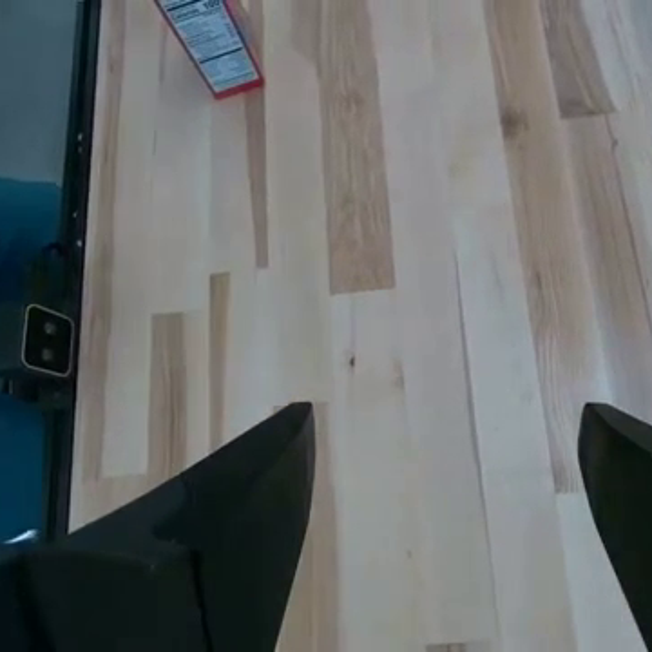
Prompt: Would the hand remain short of the box at (x=214, y=37) following a 53cm forward move along its axis?
Response: No

Prompt: Where do I need to move, side to side and up and down, to be pointing at the box at (x=214, y=37), in centimeters? Round it. Count left and up as positive.
Response: 14, 10

